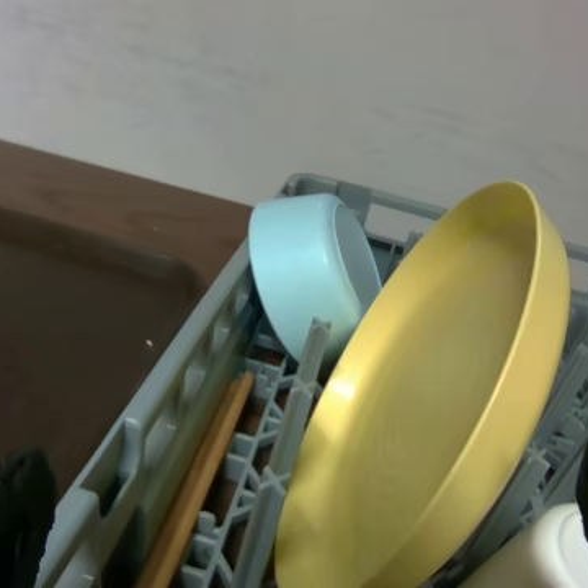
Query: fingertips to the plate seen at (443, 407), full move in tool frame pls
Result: 2.4 in right, 3.0 in down, 4.9 in forward
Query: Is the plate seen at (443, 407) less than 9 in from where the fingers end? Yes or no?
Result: yes
